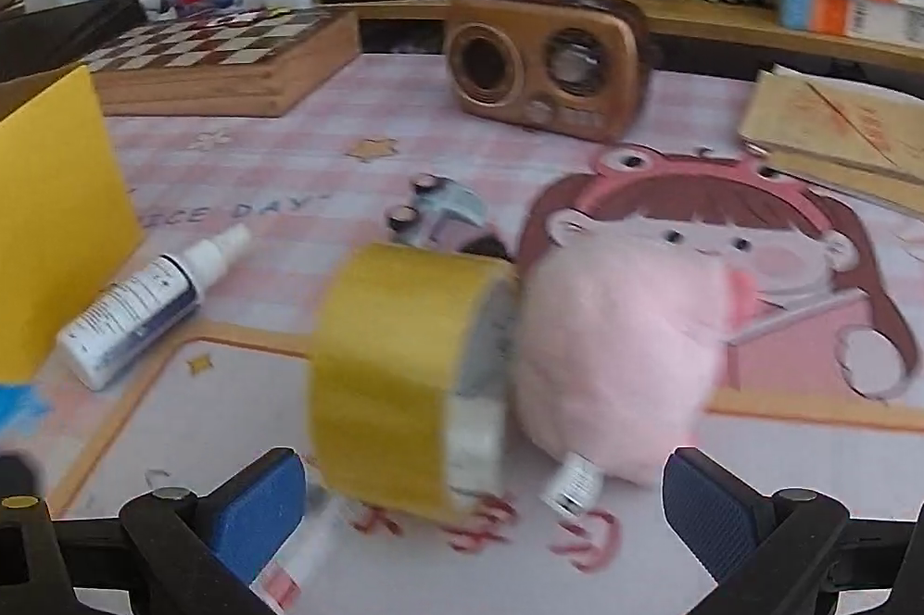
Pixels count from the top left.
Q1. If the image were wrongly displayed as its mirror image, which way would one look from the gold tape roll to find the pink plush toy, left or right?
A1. left

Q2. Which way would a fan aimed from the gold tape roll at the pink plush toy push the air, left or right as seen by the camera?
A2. right

